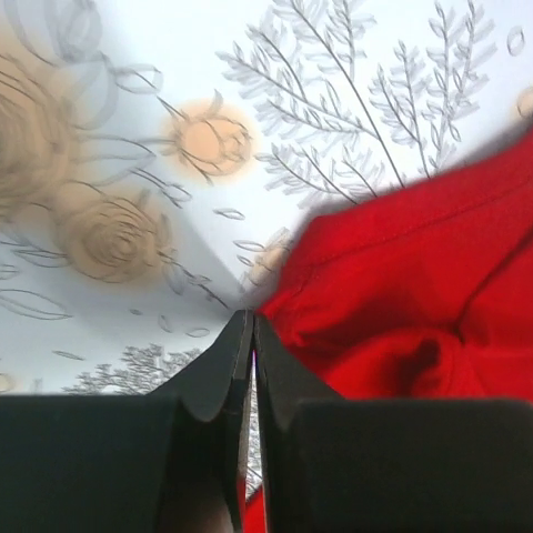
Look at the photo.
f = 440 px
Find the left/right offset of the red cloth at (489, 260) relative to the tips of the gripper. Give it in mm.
Estimate: 92 millimeters right.

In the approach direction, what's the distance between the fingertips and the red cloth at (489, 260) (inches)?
About 1.2 inches.

